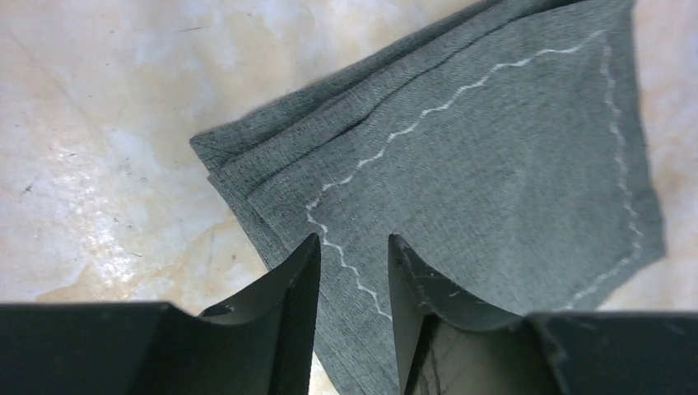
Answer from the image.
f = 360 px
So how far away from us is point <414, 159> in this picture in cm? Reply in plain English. It's about 19.5 cm away.
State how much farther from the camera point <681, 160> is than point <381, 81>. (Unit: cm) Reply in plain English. Looks like 9.6 cm.
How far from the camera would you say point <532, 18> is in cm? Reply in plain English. Roughly 19.1 cm.
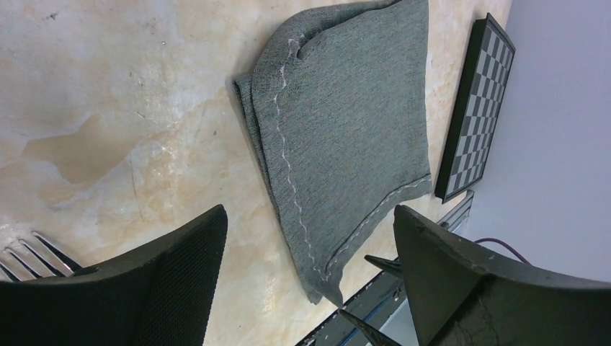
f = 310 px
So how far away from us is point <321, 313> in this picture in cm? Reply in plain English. It's about 36.4 cm away.
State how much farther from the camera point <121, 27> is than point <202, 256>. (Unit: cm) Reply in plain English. Looks like 2.7 cm.
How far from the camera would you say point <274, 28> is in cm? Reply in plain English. Roughly 20.7 cm.
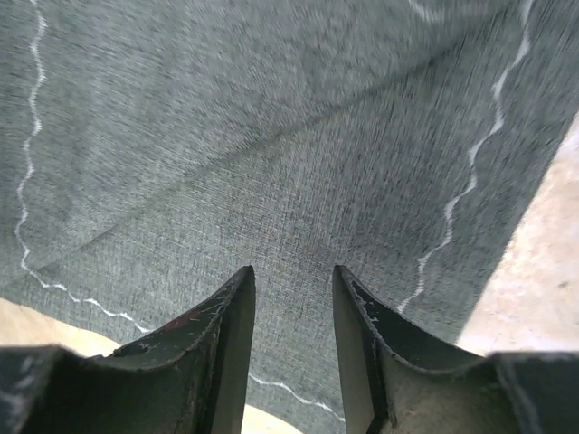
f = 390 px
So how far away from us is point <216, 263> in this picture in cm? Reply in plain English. It's about 18.3 cm away.
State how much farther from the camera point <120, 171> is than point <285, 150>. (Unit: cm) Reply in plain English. Looks like 2.6 cm.
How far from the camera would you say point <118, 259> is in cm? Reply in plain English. Roughly 20.2 cm.
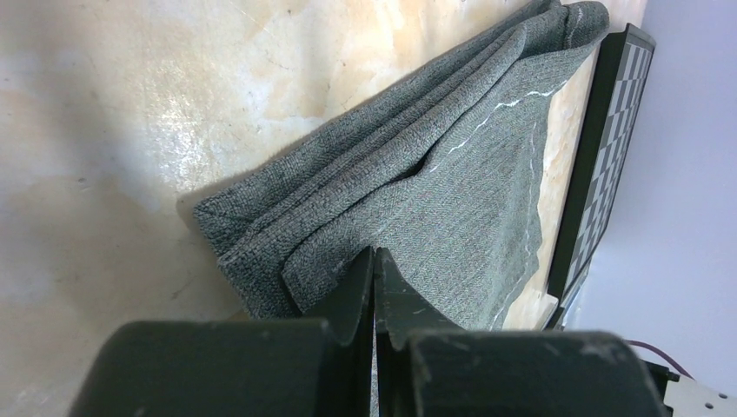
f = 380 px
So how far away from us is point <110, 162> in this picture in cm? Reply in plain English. It's about 7.8 cm away.
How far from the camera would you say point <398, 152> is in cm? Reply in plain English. Roughly 13.5 cm.
